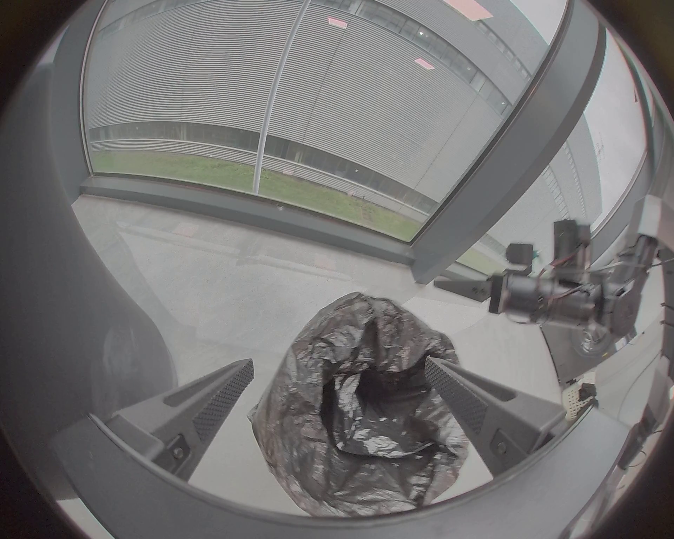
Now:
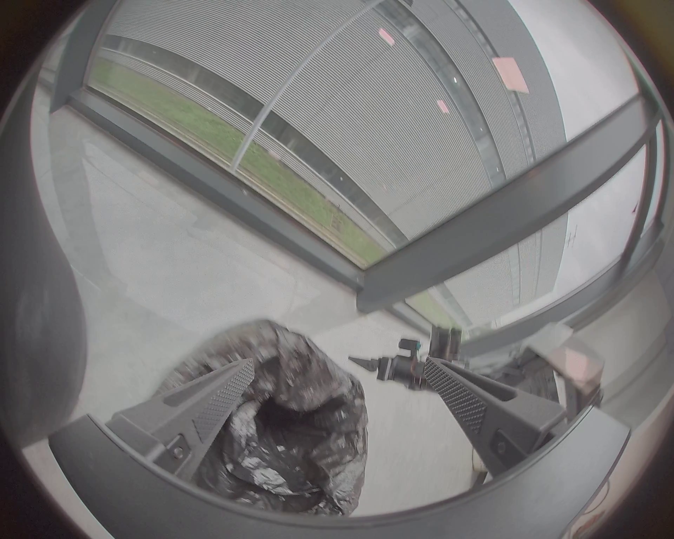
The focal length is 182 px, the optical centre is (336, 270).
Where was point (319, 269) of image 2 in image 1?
[368, 255]
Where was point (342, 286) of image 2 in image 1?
[393, 265]
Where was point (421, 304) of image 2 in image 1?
[473, 260]
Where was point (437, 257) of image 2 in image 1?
[474, 207]
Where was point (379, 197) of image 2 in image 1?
[400, 170]
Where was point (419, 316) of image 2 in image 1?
[476, 272]
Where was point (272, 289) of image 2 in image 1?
[332, 284]
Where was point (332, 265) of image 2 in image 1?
[378, 248]
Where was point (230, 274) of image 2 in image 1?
[292, 281]
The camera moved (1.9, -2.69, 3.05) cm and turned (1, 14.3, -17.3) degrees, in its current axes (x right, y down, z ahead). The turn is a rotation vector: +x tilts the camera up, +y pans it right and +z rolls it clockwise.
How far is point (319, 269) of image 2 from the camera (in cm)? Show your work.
Match in image 1: (368, 255)
Lens distortion: small
With the camera's turn undone = (368, 255) rotated by (-1, -14.3, 17.3) degrees = (325, 262)
Shift in y = 262 - 269 = -7 px, too small to triangulate
Depth: about 62.0 cm
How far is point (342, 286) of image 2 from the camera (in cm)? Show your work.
Match in image 1: (393, 265)
Lens distortion: small
With the camera's turn undone = (393, 265) rotated by (-1, -14.3, 17.3) degrees = (345, 278)
Shift in y = 278 - 286 = -8 px, too small to triangulate
Depth: about 67.5 cm
